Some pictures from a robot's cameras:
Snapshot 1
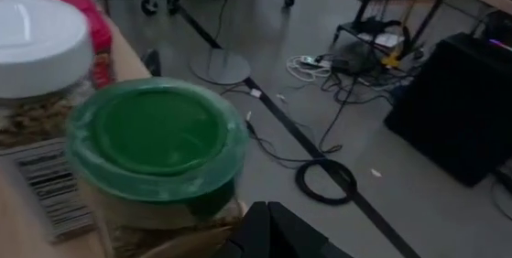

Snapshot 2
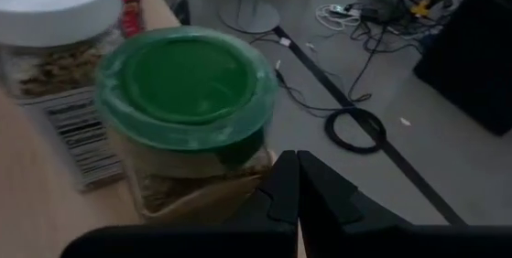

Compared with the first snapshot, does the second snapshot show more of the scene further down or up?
down
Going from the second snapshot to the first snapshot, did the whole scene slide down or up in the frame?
down
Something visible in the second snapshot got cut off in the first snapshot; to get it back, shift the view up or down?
down
